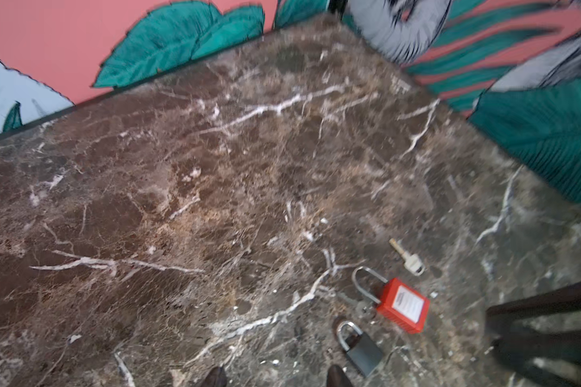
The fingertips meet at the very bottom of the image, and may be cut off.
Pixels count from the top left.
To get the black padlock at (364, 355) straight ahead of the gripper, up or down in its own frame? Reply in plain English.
For pointing at the black padlock at (364, 355), the required vertical shift in the gripper's own frame is down.
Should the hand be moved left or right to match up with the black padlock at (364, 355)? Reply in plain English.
The lateral correction needed for the black padlock at (364, 355) is to the right.
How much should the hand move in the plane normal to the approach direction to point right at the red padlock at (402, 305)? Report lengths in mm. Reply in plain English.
To line the gripper up with the red padlock at (402, 305) in its own frame, it should move 145 millimetres to the right and 117 millimetres down.
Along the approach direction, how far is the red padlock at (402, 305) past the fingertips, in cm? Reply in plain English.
Along the gripper's pointing direction, the red padlock at (402, 305) lies ahead of the fingertips by 16.4 centimetres.
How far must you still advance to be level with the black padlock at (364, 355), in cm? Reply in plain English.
Moving straight along its axis, the tool tip reaches the level of the black padlock at (364, 355) after 12.7 centimetres.
